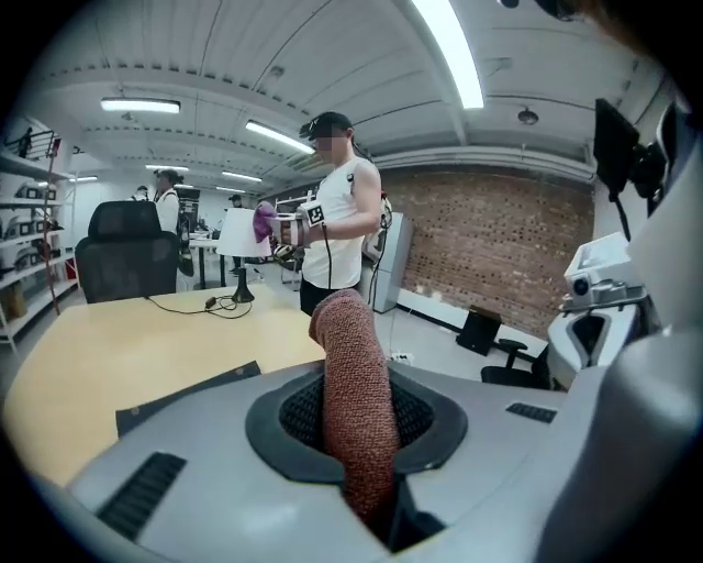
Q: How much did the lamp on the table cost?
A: Can't tell from the photo.
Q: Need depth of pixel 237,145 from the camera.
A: Depth: 2.64 metres.
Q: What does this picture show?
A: A fisheye view of a workshop-like room where a person in a white sleeveless top and dark cap stands by a table with a lamp, with a reddish-brown textured object in the foreground.
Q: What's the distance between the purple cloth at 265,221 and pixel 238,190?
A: ~6.11 metres
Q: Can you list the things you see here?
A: Table, lamp, office chairs, shelves, people, ceiling lights, brick wall.
